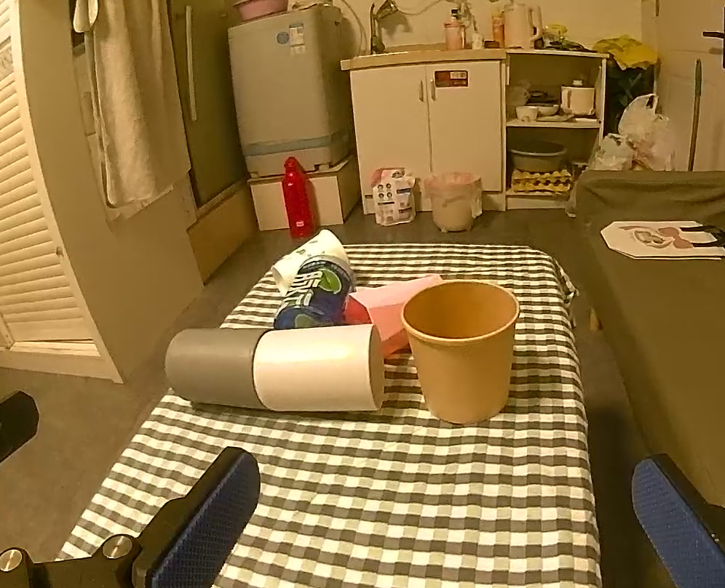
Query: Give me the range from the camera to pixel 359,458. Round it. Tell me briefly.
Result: Somewhere near 0.3 m.
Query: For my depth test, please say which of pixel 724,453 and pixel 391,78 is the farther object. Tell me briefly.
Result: Pixel 391,78.
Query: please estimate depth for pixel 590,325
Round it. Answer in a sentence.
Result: It's 1.3 m away.
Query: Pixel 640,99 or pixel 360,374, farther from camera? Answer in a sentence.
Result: The more distant is pixel 640,99.
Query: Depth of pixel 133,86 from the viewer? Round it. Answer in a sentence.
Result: I'd say 1.2 m.
